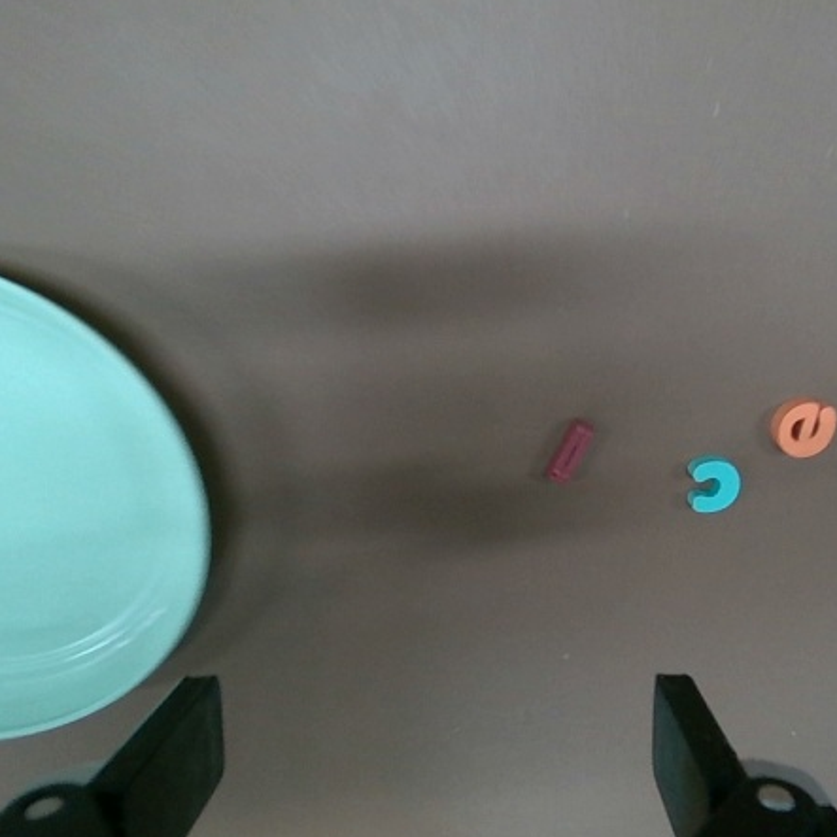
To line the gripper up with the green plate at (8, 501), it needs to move 18 centimeters left.
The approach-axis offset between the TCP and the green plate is 12 centimeters.
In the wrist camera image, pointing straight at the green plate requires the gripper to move up.
